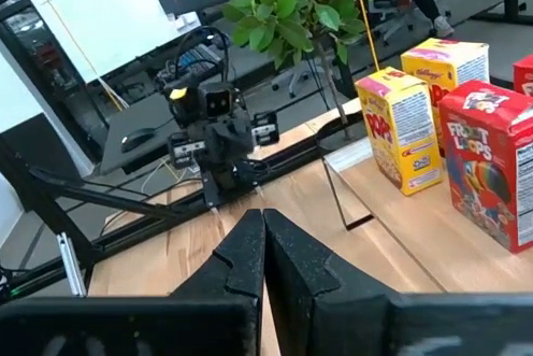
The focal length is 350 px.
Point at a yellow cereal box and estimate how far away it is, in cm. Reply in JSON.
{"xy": [393, 93], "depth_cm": 33.1}
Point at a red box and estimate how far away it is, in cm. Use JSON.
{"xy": [503, 128], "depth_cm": 23.4}
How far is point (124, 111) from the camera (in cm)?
161.4
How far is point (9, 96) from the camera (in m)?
3.33
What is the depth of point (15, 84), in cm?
339.6
